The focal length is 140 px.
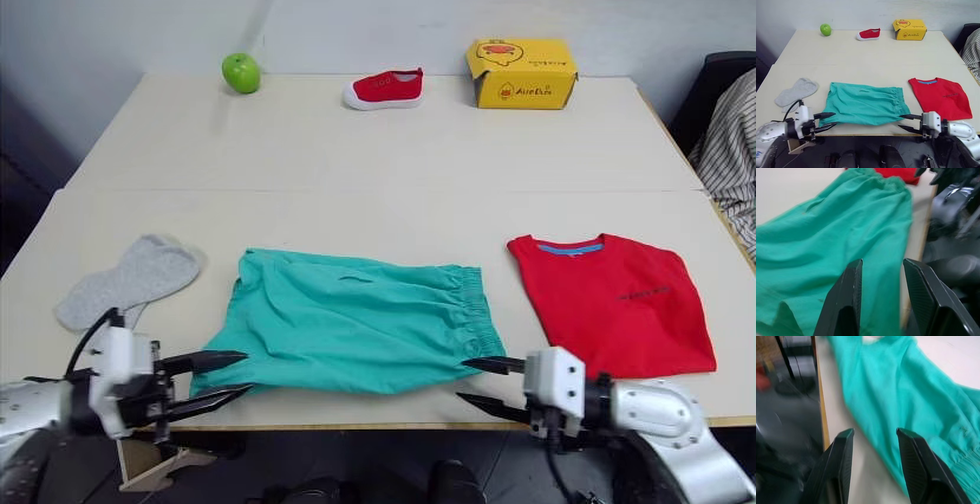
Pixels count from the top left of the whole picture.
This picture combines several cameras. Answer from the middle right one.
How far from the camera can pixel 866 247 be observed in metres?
0.180

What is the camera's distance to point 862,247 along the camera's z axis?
0.175 m

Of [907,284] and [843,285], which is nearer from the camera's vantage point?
[843,285]

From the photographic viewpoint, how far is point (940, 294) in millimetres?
61

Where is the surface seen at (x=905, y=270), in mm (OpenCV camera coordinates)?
(27, 13, 97)

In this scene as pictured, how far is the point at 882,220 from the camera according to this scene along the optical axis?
22.2cm

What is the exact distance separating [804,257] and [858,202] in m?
0.145

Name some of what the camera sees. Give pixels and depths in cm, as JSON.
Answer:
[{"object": "shorts", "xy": [826, 231], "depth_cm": 18.8}]

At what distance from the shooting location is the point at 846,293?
6.3cm

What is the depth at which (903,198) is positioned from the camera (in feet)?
0.958

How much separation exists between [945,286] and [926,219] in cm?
25.6

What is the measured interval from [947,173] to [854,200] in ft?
0.662

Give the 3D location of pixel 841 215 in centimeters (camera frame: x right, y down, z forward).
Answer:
(-4.2, -6.0, 22.5)

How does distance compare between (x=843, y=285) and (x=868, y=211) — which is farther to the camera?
(x=868, y=211)

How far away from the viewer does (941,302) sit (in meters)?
0.058

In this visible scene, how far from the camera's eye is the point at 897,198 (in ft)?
0.894

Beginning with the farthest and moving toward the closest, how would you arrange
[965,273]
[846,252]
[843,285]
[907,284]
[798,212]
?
[965,273] → [798,212] → [846,252] → [907,284] → [843,285]

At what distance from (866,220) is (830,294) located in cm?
17.4
